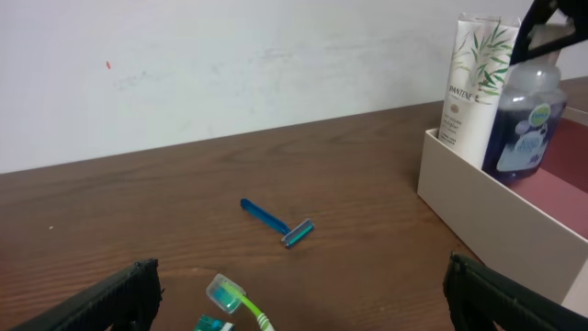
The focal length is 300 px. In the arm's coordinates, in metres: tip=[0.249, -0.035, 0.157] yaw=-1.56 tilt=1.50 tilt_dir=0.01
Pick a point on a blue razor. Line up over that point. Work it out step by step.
Blue razor: pixel (295, 234)
Where the gripper would land: below the image
Error right in the image ≈ -0.012 m
Error up in the image ≈ 0.186 m
Image right, in the arm's axes = (cos(yaw), sin(yaw)) = (cos(-1.56), sin(-1.56)) = (0.011, -1.000)
Image up, in the arm's axes = (-sin(yaw), cos(yaw)) = (1.000, 0.011)
Move = error right · image right + error up · image up = -0.012 · (0.011, -1.000) + 0.186 · (1.000, 0.011) = (0.186, 0.014) m
New position = tip + move = (0.249, -0.035) + (0.186, 0.014) = (0.435, -0.021) m
Distance to move = √(0.186² + 0.014²) = 0.187 m
Lined up to begin with (within 0.02 m)? 0.187 ≥ 0.02, so no
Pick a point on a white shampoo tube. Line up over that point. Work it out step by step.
White shampoo tube: pixel (487, 32)
Where the gripper would land: below the image
Error right in the image ≈ 0.170 m
Error up in the image ≈ 0.217 m
Image right, in the arm's axes = (cos(yaw), sin(yaw)) = (cos(-1.56), sin(-1.56)) = (0.011, -1.000)
Image up, in the arm's axes = (-sin(yaw), cos(yaw)) = (1.000, 0.011)
Move = error right · image right + error up · image up = 0.170 · (0.011, -1.000) + 0.217 · (1.000, 0.011) = (0.219, -0.168) m
New position = tip + move = (0.249, -0.035) + (0.219, -0.168) = (0.468, -0.203) m
Distance to move = √(0.219² + (-0.168)²) = 0.276 m
Lined up to begin with (within 0.02 m)? 0.276 ≥ 0.02, so no
